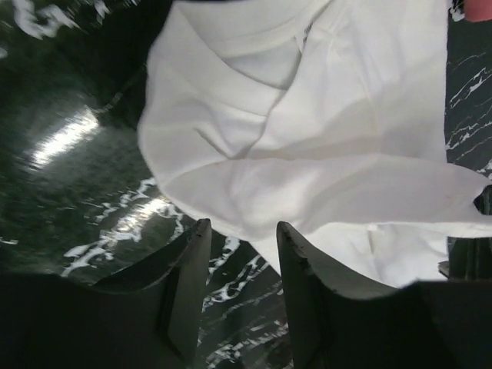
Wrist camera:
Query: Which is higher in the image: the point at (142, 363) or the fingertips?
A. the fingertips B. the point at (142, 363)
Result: A
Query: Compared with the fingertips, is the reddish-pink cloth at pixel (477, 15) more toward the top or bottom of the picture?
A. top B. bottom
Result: A
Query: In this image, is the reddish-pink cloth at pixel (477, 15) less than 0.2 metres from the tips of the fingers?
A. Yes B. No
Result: B
